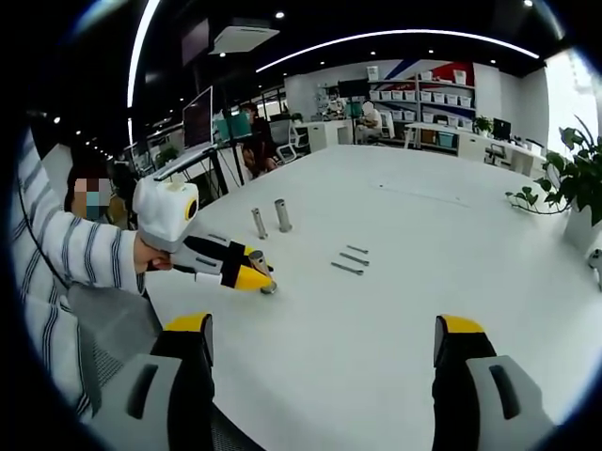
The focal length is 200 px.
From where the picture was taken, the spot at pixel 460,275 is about 23 centimeters away.
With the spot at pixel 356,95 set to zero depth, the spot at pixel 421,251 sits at -286 centimeters.
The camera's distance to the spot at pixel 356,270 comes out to 29 centimeters.
